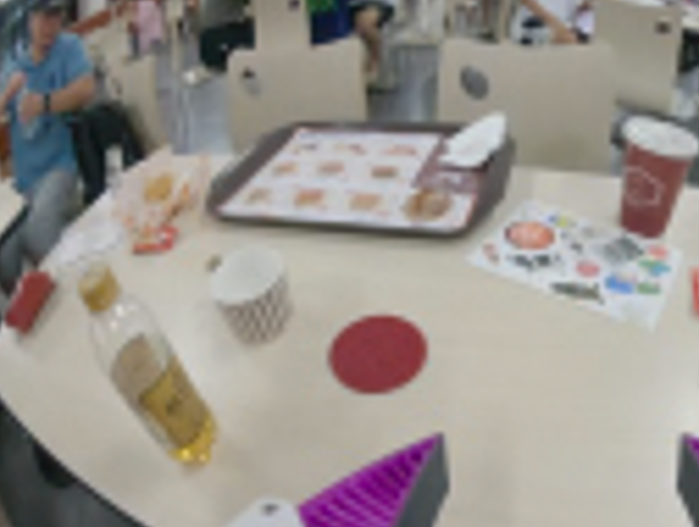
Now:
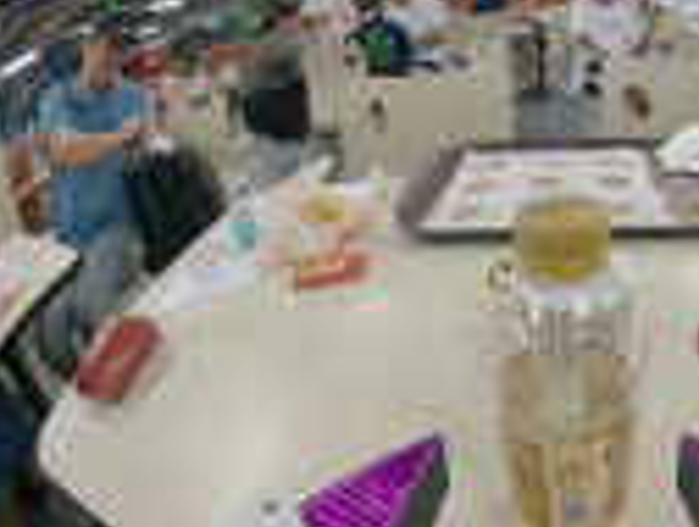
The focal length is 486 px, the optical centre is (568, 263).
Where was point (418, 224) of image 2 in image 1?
[219, 205]
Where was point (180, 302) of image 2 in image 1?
[70, 257]
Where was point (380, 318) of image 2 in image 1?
[164, 284]
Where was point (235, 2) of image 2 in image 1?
out of view
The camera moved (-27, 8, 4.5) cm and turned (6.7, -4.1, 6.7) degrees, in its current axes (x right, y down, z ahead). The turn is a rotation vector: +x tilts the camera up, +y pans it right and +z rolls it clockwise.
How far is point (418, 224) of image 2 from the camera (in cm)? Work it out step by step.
In image 1: (219, 205)
Lens distortion: too large to triangulate
Estimated depth ≈ 52.1 cm
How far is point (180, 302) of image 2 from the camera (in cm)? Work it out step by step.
In image 1: (70, 257)
Lens distortion: too large to triangulate
Estimated depth ≈ 40.8 cm
